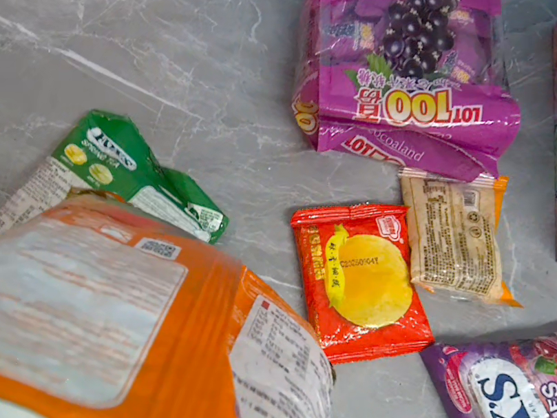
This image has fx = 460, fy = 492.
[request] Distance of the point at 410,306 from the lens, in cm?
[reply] 31.3cm
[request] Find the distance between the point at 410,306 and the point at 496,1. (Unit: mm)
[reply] 211mm
